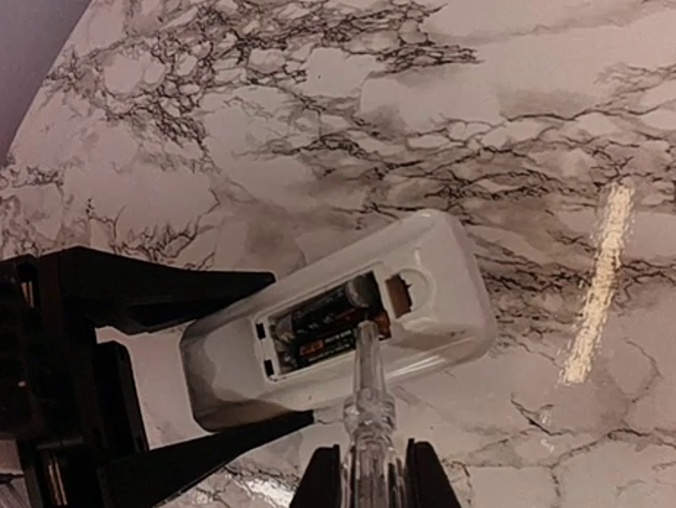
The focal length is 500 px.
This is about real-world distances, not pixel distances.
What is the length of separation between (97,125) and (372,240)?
39.6cm

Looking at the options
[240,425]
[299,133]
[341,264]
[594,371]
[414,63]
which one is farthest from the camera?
[299,133]

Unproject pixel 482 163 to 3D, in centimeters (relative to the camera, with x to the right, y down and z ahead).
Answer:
(7.7, -4.8, 26.0)

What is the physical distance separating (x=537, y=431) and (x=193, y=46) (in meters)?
0.398

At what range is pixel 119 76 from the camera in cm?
45.4

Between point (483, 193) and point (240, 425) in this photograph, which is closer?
point (240, 425)

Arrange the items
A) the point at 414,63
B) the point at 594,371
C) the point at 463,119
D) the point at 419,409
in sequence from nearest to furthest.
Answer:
the point at 594,371 → the point at 419,409 → the point at 463,119 → the point at 414,63

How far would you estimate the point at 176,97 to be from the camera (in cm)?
39.6

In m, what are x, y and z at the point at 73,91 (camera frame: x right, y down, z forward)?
(-0.300, -0.176, 0.495)

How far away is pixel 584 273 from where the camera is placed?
0.220 meters

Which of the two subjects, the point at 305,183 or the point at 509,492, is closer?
the point at 509,492

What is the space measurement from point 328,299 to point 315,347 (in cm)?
1.7

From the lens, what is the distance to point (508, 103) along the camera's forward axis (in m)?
0.263

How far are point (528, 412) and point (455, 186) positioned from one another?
12.3 cm

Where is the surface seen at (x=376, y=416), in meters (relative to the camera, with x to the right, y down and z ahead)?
(0.008, 0.035, 0.106)

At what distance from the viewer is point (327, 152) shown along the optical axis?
0.307 meters

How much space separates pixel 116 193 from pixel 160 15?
0.207 meters

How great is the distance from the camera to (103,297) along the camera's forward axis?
0.163 metres

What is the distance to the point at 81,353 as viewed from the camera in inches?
6.26

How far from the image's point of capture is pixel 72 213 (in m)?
0.417

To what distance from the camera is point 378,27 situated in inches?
12.67

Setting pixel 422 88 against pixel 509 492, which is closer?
pixel 509 492

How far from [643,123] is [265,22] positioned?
293mm
